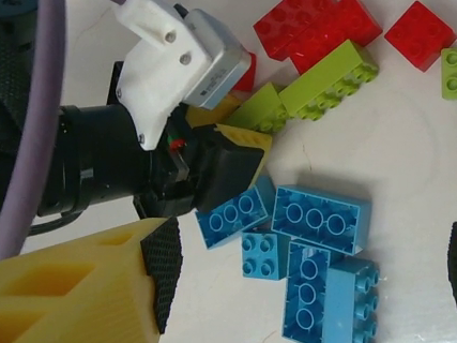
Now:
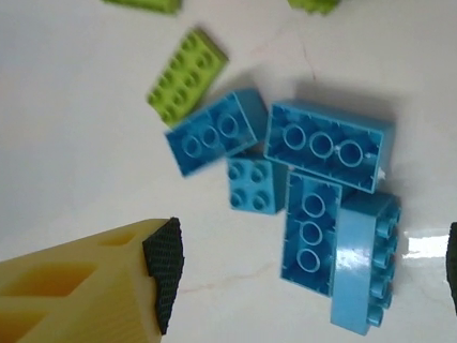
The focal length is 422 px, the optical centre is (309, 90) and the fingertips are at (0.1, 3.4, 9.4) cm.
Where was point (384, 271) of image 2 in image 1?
[365, 325]
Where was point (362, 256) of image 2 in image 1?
[345, 309]
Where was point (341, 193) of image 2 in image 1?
[330, 257]
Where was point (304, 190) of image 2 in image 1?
[302, 257]
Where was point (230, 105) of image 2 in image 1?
[249, 188]
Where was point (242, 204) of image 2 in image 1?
[252, 271]
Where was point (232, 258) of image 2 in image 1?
[243, 326]
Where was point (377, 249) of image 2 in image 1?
[357, 303]
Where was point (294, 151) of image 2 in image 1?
[294, 224]
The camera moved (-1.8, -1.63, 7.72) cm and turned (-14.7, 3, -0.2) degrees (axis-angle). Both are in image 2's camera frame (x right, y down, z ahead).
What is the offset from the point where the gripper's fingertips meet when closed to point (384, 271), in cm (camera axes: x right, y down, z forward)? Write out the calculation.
Match in image 1: (365, 325)
Lens distortion: small
Corrected for the turn = (365, 325) rotated by (14.7, -3, 0.2) degrees = (338, 198)
Shift in y = 198 − 271 = -73 px
Pixels from centre = 198 − 90 = 108 px
Depth = (focal length × move down − pixels from centre × move ahead) ÷ shift = (422 × (-1.63) − 108 × 7.72) ÷ (-73) = (-687.86 − 833.76) ÷ (-73) = -1521.62 ÷ (-73) = 20.8 cm
Right of the camera = (x − centre x) × depth ÷ focal length = (384 − 309) × 20.8 ÷ 422 = 3.7 cm
Down from the camera = (y − centre y) × depth ÷ focal length = (271 − 90) × 20.8 ÷ 422 = 8.9 cm
From the fingertips = (right, down, depth) − fingertips = (3.7, 8.9, 20.8) − (0.1, 3.4, 9.4) = (3.6, 5.5, 11.4) cm
Is that point where the fingertips would close? no
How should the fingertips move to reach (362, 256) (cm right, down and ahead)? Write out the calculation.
Match in image 1: (345, 309)
Lens distortion: small
Corrected for the turn = (345, 309) rotated by (14.7, -3, 0.2) degrees = (320, 185)
Shift in y = 185 − 256 = -71 px
Pixels from centre = 185 − 90 = 95 px
Depth = (focal length × move down − pixels from centre × move ahead) ÷ shift = (422 × (-1.63) − 95 × 7.72) ÷ (-71) = (-687.86 − 733.4) ÷ (-71) = -1421.26 ÷ (-71) = 20.0 cm
Right of the camera = (x − centre x) × depth ÷ focal length = (362 − 309) × 20.0 ÷ 422 = 2.5 cm
Down from the camera = (y − centre y) × depth ÷ focal length = (256 − 90) × 20.0 ÷ 422 = 7.9 cm
From the fingertips = (right, down, depth) − fingertips = (2.5, 7.9, 20.0) − (0.1, 3.4, 9.4) = (2.4, 4.5, 10.6) cm
Is that point where the fingertips would close? no
